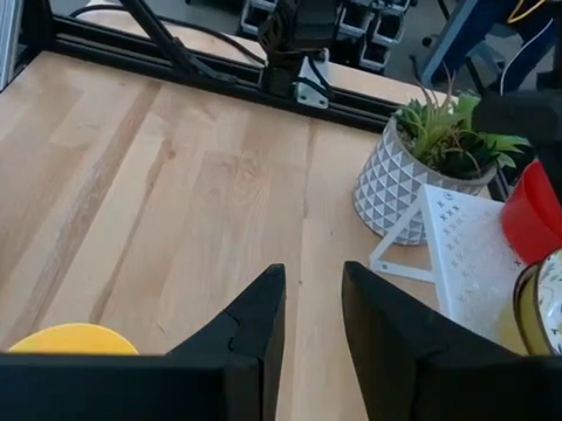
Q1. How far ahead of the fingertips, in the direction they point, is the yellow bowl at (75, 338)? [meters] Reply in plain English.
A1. Only counting the approach direction, the yellow bowl at (75, 338) is forward of the fingertip plane by 0.150 m.

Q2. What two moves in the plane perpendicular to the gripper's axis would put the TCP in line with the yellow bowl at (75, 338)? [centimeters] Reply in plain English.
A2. The sideways and vertical offset from the gripper's axis to the yellow bowl at (75, 338) is 16.9 cm left and 14.4 cm down.

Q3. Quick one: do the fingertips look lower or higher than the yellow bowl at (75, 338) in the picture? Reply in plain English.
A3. In the picture, the fingertips appear higher than the yellow bowl at (75, 338).

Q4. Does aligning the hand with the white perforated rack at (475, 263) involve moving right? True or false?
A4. True.

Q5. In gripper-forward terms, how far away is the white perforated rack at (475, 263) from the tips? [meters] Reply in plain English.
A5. The forward offset of the white perforated rack at (475, 263) from the gripper's fingertips along the approach axis is 0.180 m.

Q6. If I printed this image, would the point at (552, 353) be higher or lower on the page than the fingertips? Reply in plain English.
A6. The point at (552, 353) is lower in the image.

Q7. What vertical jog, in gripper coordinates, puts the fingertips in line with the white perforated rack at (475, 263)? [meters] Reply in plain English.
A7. In the gripper's frame, the vertical correction needed to align with the white perforated rack at (475, 263) is 0.092 m down.

